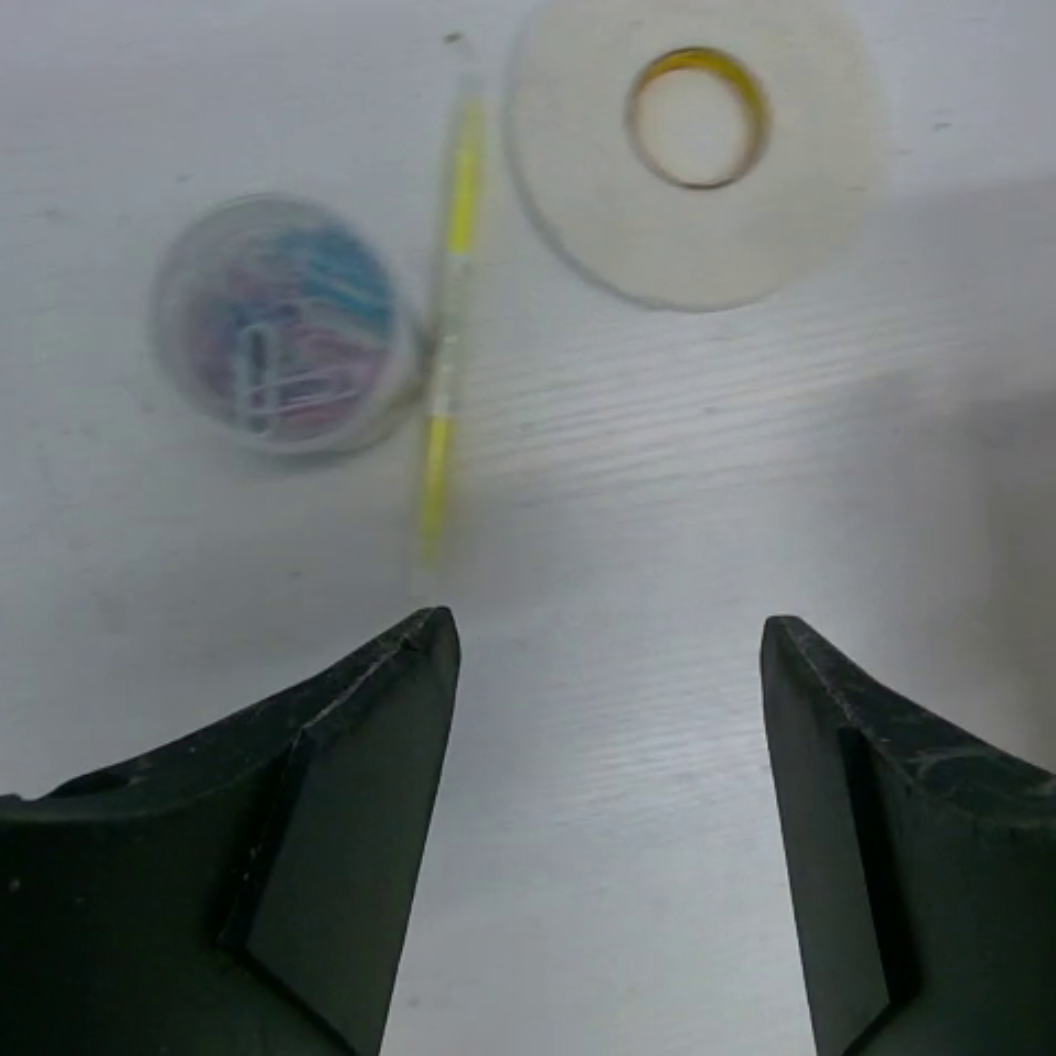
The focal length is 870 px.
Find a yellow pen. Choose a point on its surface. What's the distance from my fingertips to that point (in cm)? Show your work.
Where the fingertips would meet: at (605, 633), depth ≈ 14.9 cm
Yellow pen: at (465, 192), depth ≈ 25.8 cm
Forward = object depth − fingertip depth = 25.8 − 14.9 = 10.9 cm
Right of the fingertips ≈ -4.6 cm
Down from the fingertips ≈ -12.0 cm
Total distance = √(forward² + right² + down²) = √(10.9² + (-4.6)² + (-12.0)²) = 16.9 cm
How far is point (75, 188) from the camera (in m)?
0.245
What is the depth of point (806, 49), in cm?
26.9
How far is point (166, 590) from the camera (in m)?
0.253
